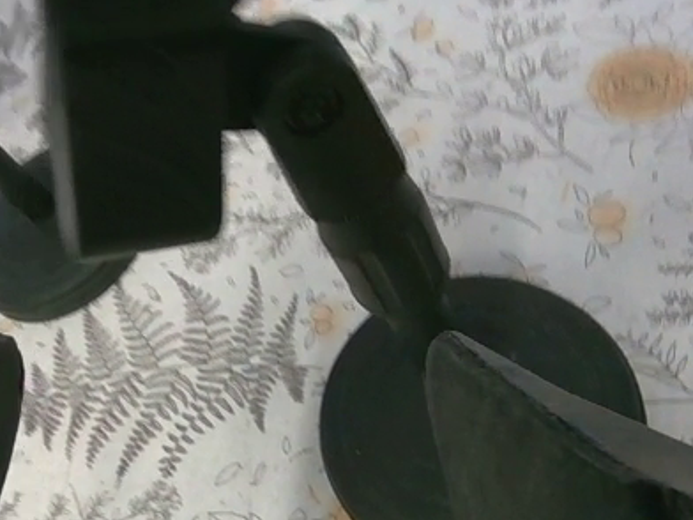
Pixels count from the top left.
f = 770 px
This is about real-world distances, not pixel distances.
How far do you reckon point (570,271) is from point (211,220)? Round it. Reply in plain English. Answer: Point (570,271) and point (211,220) sit about 21 centimetres from each other.
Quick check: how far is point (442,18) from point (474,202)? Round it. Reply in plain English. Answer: As the crow flies, point (442,18) to point (474,202) is 11 centimetres.
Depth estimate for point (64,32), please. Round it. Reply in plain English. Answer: The distance from the camera to point (64,32) is 10 centimetres.
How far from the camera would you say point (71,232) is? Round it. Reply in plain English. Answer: Point (71,232) has a depth from the camera of 12 centimetres.
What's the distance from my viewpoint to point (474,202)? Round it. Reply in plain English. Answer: The range from the camera to point (474,202) is 33 centimetres.
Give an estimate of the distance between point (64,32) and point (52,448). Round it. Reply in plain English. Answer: A straight line from point (64,32) to point (52,448) would be 28 centimetres long.
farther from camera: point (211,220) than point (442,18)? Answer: nope
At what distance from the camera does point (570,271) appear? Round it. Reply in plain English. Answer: From the lens, point (570,271) is about 30 centimetres away.
